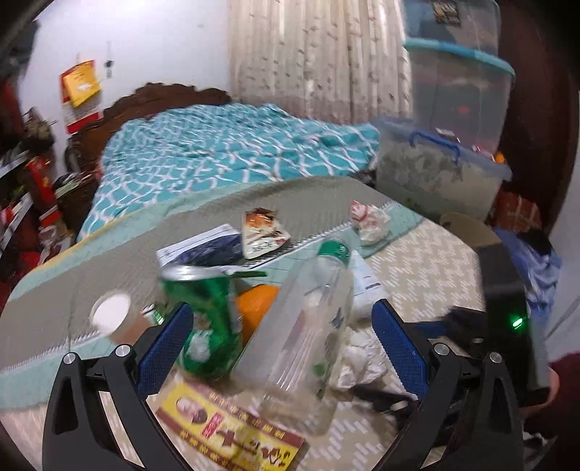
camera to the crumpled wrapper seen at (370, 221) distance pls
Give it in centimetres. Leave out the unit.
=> 35.0
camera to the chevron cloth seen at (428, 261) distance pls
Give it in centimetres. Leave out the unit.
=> 32.5
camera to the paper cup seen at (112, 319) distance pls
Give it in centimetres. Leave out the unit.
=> 14.7
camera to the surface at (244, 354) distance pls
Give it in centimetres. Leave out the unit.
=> 14.6
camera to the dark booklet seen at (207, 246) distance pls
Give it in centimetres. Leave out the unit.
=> 29.7
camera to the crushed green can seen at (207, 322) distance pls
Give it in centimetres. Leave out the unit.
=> 16.2
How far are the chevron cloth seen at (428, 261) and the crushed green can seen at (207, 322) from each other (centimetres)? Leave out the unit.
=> 35.0
